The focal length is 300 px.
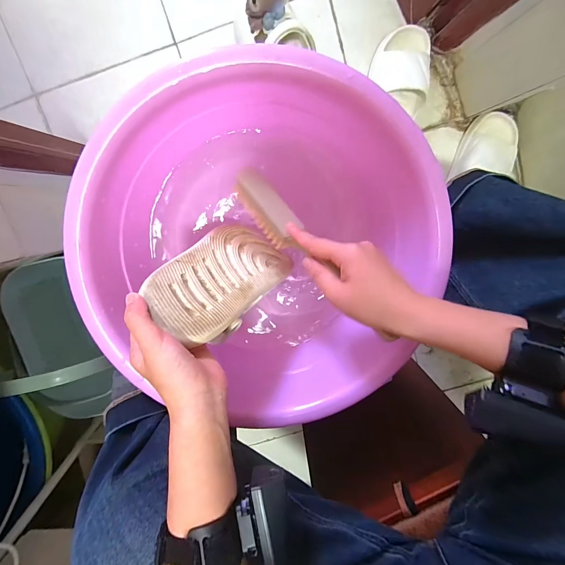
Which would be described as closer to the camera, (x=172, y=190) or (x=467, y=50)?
(x=172, y=190)

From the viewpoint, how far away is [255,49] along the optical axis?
0.888ft

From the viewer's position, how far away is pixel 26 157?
0.385m

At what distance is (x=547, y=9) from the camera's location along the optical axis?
1.313 feet

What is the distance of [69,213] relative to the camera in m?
0.300

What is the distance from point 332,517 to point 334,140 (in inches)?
18.04

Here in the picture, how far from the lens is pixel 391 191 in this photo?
14.22 inches

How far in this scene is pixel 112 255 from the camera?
0.355 meters

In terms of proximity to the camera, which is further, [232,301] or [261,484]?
[232,301]

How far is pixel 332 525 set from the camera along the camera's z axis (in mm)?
363

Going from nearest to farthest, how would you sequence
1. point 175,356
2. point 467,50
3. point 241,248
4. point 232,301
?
point 175,356 → point 232,301 → point 241,248 → point 467,50

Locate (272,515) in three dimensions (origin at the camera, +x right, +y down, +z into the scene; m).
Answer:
(-0.009, 0.189, 0.261)

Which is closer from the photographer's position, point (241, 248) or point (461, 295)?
point (241, 248)

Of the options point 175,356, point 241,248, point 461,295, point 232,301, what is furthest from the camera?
point 461,295

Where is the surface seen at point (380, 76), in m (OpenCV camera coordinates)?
(0.186, -0.396, 0.569)

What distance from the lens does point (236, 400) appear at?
16.07 inches

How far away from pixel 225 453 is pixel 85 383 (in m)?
0.451

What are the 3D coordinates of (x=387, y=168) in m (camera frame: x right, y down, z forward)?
(0.118, -0.132, 0.345)

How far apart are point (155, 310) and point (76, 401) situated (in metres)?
0.439

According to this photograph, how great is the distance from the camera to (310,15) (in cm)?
54.9

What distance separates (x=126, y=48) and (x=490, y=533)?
0.925m

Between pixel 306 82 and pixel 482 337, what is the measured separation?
283mm

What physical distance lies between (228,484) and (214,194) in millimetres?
374
